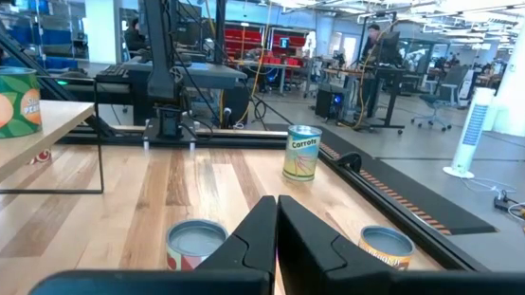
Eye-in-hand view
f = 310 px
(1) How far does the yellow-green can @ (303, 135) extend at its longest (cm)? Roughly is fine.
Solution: 11
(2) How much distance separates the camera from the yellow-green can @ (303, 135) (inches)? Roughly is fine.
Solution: 24
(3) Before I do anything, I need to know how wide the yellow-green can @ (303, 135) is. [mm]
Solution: 60
